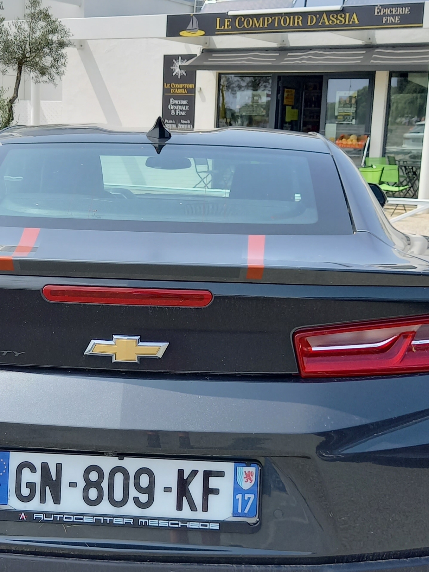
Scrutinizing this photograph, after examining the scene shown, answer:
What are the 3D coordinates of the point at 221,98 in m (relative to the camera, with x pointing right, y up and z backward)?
(0.16, 4.50, -20.73)

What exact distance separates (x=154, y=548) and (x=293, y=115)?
1902 centimetres

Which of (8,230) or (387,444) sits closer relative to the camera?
(387,444)

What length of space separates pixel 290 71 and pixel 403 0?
2.73 m

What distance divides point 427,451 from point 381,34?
57.0ft

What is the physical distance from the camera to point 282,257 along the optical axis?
2102mm

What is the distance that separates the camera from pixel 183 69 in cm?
2041

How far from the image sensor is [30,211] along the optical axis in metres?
2.64

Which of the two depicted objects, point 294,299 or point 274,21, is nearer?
point 294,299

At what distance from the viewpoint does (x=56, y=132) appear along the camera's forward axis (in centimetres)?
326

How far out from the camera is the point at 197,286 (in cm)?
196

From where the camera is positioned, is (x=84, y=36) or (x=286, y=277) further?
(x=84, y=36)

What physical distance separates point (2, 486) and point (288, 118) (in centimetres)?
1902

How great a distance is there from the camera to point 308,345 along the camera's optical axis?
1.98m

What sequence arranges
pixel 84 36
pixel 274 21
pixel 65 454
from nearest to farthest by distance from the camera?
pixel 65 454 → pixel 274 21 → pixel 84 36

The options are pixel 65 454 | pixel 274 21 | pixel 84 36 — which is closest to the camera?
pixel 65 454

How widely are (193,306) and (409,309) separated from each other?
0.50m

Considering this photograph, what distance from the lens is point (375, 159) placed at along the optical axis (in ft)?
59.5

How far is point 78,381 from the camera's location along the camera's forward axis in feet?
6.37

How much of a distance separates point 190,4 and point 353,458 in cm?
2958

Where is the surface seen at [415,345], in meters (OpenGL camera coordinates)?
(0.46, -0.14, -2.03)

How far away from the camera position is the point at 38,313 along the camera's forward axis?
195 cm

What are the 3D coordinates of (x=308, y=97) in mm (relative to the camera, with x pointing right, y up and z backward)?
(2143, 4328, -20021)
